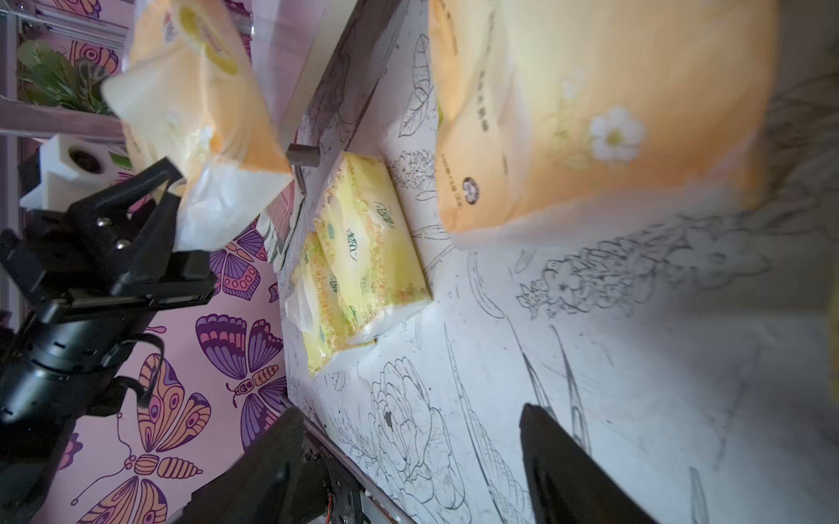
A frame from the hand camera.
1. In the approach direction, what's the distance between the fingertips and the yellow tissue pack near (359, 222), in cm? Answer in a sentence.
Looking down the gripper's axis, the fingertips are behind the yellow tissue pack near (359, 222) by 14.8 centimetres.
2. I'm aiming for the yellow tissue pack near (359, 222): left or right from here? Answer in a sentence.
For alignment with the yellow tissue pack near (359, 222), the direction of travel is left.
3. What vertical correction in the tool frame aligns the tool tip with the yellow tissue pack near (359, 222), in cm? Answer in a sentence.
Viewed through the wrist-mounted camera, the yellow tissue pack near (359, 222) is displaced vertically from the gripper's boresight by 1.0 centimetres up.
